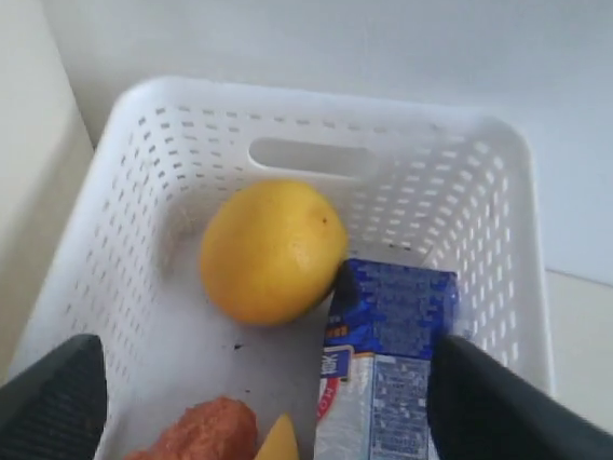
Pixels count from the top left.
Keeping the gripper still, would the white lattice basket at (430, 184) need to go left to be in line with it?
yes

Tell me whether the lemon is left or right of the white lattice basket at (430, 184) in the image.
left

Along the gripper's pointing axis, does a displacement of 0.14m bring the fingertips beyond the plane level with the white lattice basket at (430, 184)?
yes

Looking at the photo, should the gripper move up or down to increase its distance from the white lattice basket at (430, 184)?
down

